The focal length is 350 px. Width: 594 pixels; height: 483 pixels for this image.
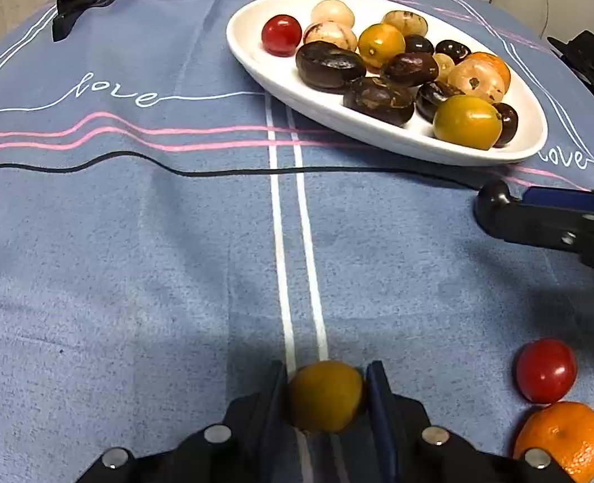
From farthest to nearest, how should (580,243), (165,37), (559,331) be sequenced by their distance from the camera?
(165,37)
(559,331)
(580,243)

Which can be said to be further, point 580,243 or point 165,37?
point 165,37

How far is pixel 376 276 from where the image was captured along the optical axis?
155 millimetres

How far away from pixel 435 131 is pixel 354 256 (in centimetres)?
9.6

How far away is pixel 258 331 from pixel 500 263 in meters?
0.137

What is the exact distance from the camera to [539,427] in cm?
10.1

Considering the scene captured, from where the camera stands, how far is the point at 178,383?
0.377 feet

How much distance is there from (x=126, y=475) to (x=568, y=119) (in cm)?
45.3

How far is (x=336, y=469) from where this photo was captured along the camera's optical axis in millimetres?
103

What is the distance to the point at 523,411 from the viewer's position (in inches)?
4.79

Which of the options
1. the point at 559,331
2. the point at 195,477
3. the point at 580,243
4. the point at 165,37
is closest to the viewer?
the point at 195,477

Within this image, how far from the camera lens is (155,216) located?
151 mm

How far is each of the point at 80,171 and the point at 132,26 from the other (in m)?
0.212

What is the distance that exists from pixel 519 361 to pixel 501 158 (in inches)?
4.29

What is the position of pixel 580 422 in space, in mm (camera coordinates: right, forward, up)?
(116, 89, -70)

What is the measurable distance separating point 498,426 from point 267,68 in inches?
9.98

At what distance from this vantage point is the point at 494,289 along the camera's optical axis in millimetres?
158

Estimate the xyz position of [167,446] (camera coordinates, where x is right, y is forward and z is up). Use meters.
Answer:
(-0.048, 0.101, -0.071)

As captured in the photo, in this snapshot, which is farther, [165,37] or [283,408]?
[165,37]

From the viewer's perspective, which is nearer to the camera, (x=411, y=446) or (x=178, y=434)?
(x=411, y=446)

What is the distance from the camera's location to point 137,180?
0.158 m

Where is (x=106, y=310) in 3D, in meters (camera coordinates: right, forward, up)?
(-0.080, 0.125, -0.026)

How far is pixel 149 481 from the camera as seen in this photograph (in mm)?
63
